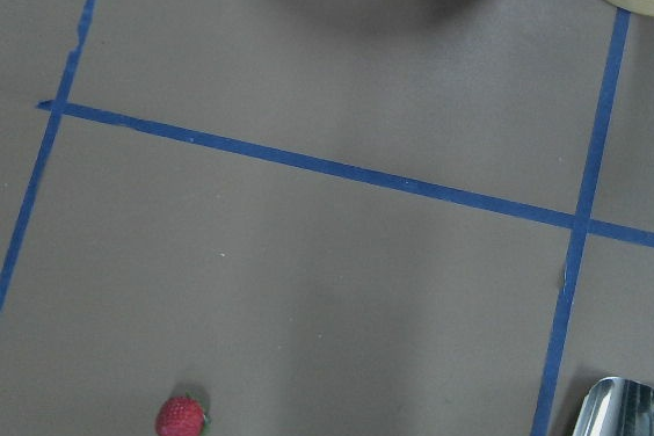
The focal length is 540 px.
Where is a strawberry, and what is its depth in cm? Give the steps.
Position in the image: (182, 420)
Opposite edges: (161, 408), (202, 433)
Apparent size = sqrt((202 - 161)**2 + (433 - 408)**2) = 48 px
True size ~ 3.2 cm
Depth = focal length * true size / apparent size = 540 * 3.2 / 48 = 36.0 cm
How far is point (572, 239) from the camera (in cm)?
36.9
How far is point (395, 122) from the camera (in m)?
0.390
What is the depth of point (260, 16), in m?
0.410
